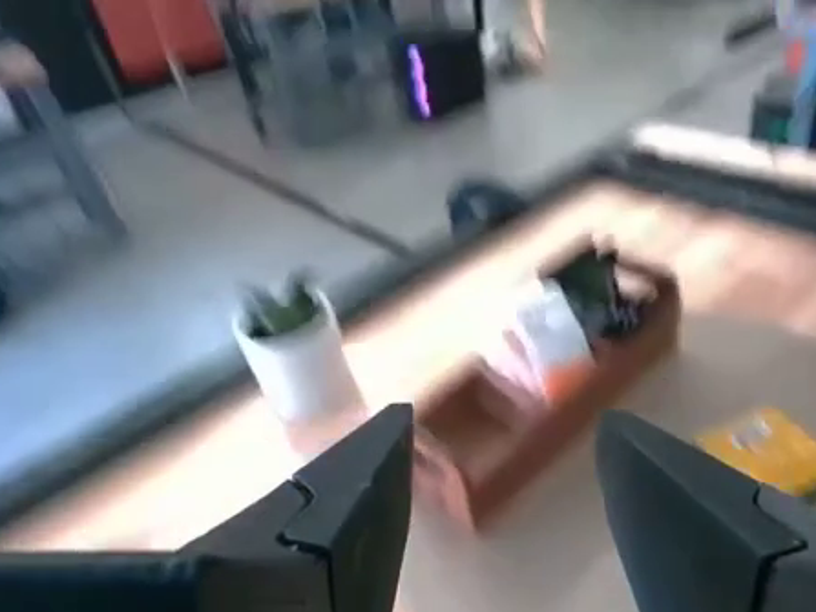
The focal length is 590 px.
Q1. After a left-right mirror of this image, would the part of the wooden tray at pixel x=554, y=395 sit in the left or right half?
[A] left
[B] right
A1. A

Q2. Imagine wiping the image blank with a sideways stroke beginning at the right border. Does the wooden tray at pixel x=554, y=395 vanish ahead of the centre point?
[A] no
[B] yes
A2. B

